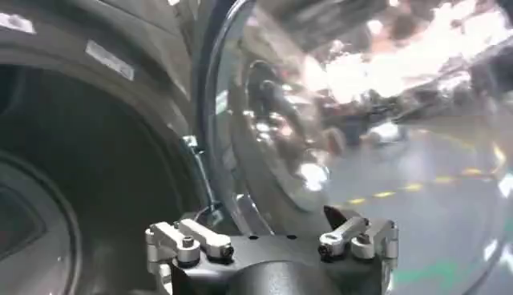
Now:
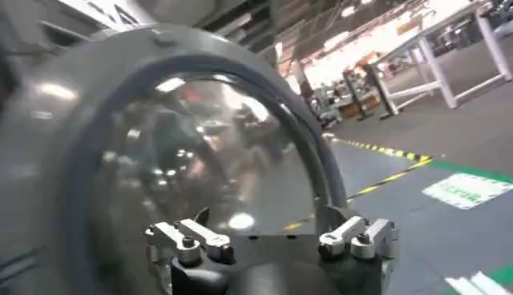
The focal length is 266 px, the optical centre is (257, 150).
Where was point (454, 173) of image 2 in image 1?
out of view
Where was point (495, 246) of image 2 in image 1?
out of view
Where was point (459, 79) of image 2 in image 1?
out of view
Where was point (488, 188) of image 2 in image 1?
out of view
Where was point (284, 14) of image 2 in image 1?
out of view
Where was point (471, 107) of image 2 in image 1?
out of view
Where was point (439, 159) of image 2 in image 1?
out of view
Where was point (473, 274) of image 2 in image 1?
out of view
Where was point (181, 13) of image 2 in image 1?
out of view
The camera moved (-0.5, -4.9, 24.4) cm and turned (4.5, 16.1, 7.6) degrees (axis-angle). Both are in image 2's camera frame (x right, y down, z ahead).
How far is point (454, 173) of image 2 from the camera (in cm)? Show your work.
Match in image 1: out of view, so can't triangulate
Estimated depth ≈ 130.9 cm
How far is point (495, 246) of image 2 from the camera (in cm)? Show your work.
Match in image 1: out of view, so can't triangulate
Estimated depth ≈ 76.6 cm
